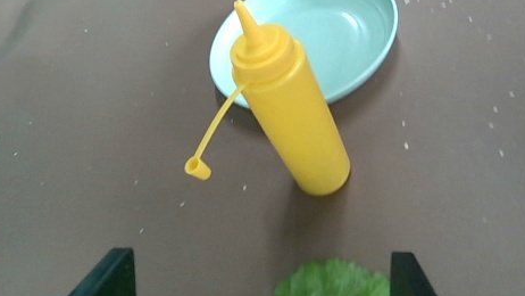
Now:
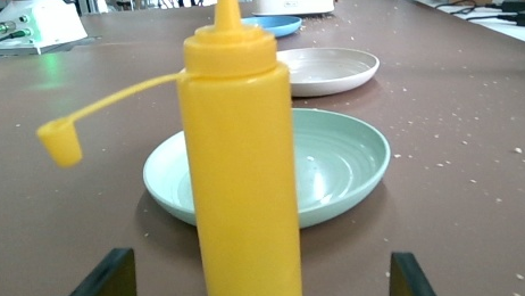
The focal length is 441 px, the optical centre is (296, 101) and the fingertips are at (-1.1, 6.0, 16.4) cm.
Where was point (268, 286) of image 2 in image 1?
[325, 165]
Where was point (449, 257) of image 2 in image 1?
[447, 101]
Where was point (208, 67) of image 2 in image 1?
[255, 78]
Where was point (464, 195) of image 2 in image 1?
[461, 36]
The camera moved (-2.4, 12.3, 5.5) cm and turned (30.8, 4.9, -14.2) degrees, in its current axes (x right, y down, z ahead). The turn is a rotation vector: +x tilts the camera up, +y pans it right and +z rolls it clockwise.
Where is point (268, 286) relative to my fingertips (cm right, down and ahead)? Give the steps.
Same point in image 1: (325, 165)
Lens distortion: small
With the camera's turn undone = (325, 165) rotated by (-30.8, -4.9, 14.2) degrees = (233, 458)
Shift in y = 458 - 286 = 172 px
Pixels from centre = 458 - 101 = 357 px
Depth = (focal length * move down - pixels from centre * move ahead) / shift = (441 * 12.3 - 357 * 5.5) / 172 = (5424.3 - 1963.5) / 172 = 3460.8 / 172 = 20.1 cm
Right of the camera = (x - centre x) * depth / focal length = (268 - 296) * 20.1 / 441 = -1.3 cm
Down from the camera = (y - centre y) * depth / focal length = (286 - 101) * 20.1 / 441 = 8.4 cm
Offset = (right, down, depth) - fingertips = (-1.3, 8.4, 20.1) - (-1.1, 6.0, 16.4) = (-0.2, 2.4, 3.7) cm
Between the fingers? no
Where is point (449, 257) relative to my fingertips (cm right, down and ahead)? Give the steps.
Same point in image 1: (447, 101)
Lens distortion: small
With the camera's turn undone = (447, 101) rotated by (-30.8, -4.9, 14.2) degrees = (391, 400)
Shift in y = 400 - 257 = 143 px
Pixels from centre = 400 - 101 = 299 px
Depth = (focal length * move down - pixels from centre * move ahead) / shift = (441 * 12.3 - 299 * 5.5) / 143 = (5424.3 - 1644.5) / 143 = 3779.8 / 143 = 26.4 cm
Right of the camera = (x - centre x) * depth / focal length = (449 - 296) * 26.4 / 441 = 9.2 cm
Down from the camera = (y - centre y) * depth / focal length = (257 - 101) * 26.4 / 441 = 9.3 cm
Offset = (right, down, depth) - fingertips = (9.2, 9.3, 26.4) - (-1.1, 6.0, 16.4) = (10.3, 3.3, 10.0) cm
Between the fingers? no
